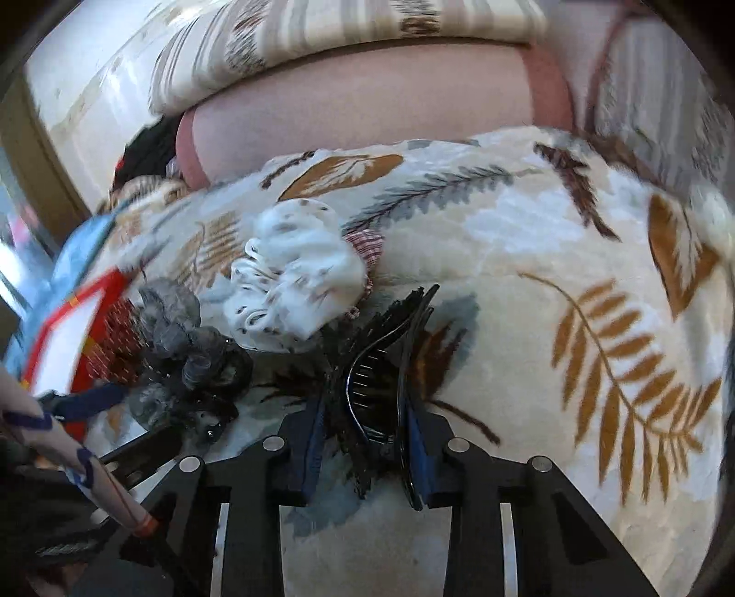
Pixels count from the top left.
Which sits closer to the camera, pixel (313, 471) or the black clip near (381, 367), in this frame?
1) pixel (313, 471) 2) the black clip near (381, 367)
1
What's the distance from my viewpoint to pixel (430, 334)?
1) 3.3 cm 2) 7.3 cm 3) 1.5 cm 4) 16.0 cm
4
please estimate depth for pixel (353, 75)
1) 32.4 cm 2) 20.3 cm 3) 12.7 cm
1
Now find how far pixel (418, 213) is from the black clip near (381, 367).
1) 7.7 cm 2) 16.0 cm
2
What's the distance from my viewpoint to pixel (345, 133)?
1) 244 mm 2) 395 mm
2
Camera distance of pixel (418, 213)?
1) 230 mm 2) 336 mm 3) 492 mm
1
